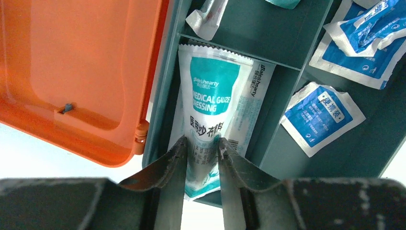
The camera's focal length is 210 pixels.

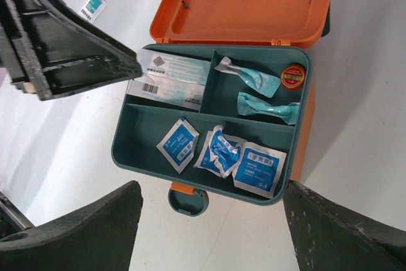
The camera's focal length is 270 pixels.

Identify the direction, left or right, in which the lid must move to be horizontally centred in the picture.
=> left
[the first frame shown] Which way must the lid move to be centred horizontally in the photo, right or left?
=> right
